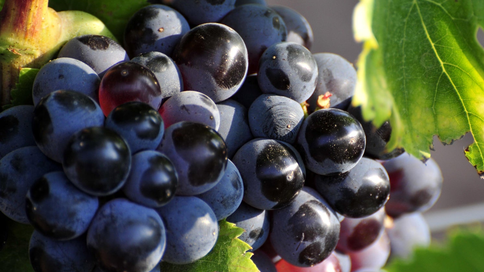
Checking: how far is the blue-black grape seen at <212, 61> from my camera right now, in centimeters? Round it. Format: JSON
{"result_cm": 16}

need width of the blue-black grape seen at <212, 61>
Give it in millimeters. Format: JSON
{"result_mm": 15}

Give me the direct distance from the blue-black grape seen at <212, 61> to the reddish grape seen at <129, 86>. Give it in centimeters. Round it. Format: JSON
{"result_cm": 2}

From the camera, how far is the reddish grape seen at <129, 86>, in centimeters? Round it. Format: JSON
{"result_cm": 15}

